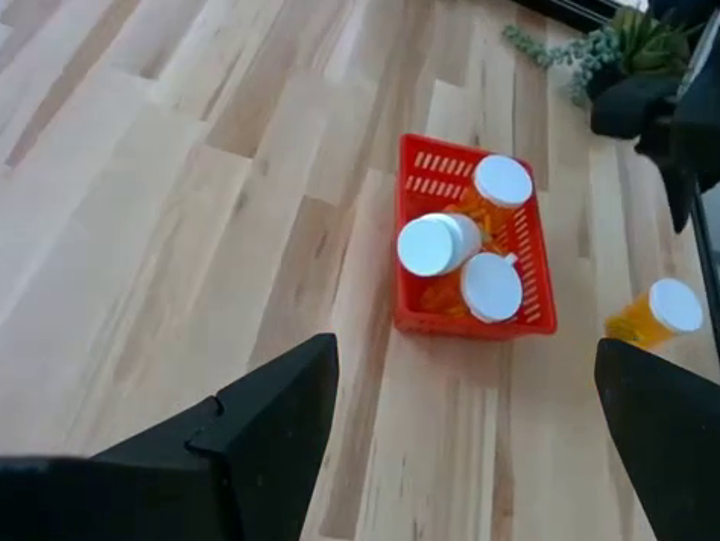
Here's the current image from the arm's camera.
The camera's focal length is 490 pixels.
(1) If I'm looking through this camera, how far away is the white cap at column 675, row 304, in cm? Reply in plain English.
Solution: The range from the camera to the white cap at column 675, row 304 is 37.8 cm.
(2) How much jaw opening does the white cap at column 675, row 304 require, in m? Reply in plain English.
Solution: To grasp the white cap at column 675, row 304, the gripper must open about 0.046 m.
